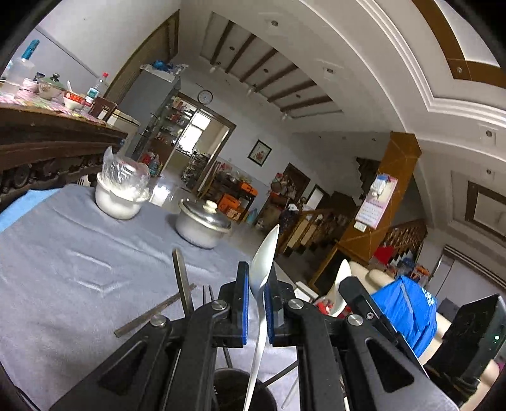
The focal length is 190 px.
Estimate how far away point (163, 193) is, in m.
3.182
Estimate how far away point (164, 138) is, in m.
4.037
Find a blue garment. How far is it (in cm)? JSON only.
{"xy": [408, 309], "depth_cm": 94.6}
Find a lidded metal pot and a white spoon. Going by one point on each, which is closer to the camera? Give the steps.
Lidded metal pot: at (202, 224), depth ≈ 59.9 cm
White spoon: at (265, 256), depth ≈ 11.4 cm
Depths: 11.4 < 59.9
Closer to the camera: white spoon
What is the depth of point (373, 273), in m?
1.537
